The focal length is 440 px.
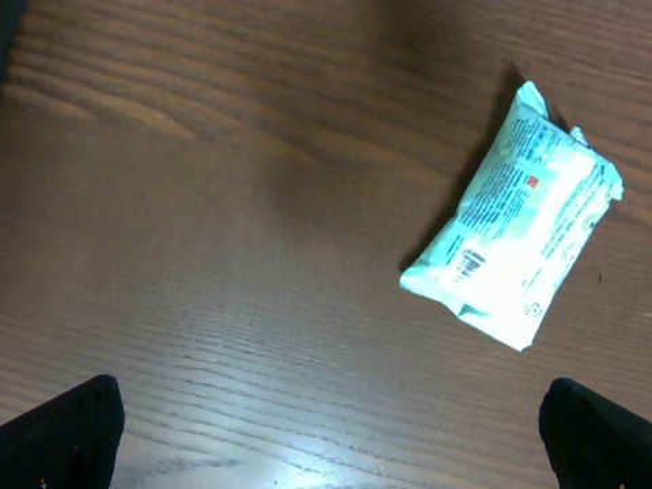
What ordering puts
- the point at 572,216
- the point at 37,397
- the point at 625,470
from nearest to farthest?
the point at 625,470 < the point at 572,216 < the point at 37,397

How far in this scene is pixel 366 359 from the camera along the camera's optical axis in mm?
263

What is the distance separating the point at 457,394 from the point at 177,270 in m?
0.183

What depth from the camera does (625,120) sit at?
27.0cm

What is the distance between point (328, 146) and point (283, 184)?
0.115ft

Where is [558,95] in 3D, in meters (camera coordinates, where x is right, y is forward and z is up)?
(0.143, 0.268, 0.091)

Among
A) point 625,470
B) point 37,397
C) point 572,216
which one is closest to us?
point 625,470

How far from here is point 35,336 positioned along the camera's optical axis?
256 millimetres

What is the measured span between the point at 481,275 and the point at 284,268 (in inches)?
4.40

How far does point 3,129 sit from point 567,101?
1.108ft

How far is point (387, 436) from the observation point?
263 mm

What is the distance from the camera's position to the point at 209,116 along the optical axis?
261 millimetres

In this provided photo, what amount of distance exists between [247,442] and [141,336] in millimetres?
88

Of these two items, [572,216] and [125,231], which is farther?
[125,231]

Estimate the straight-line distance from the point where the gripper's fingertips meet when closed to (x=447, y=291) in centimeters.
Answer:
16.9

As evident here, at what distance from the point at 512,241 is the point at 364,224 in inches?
3.25

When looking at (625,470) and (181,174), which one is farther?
(181,174)

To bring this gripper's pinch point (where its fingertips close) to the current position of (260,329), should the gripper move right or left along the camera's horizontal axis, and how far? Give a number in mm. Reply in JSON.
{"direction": "left", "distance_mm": 39}

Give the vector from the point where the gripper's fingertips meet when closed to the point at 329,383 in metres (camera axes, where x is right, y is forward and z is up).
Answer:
(0.002, 0.167, -0.049)

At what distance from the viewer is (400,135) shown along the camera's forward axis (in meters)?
0.265

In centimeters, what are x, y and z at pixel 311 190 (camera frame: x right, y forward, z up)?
(-0.8, 26.3, 3.2)

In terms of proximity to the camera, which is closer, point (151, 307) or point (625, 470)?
point (625, 470)

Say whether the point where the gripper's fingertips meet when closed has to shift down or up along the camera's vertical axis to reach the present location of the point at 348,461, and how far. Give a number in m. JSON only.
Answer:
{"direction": "down", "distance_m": 0.095}

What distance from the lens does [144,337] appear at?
25.9 cm

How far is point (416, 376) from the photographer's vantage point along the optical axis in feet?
0.866

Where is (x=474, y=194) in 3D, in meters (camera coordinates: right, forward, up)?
(0.082, 0.243, 0.027)

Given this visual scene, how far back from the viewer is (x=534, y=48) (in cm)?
26.8
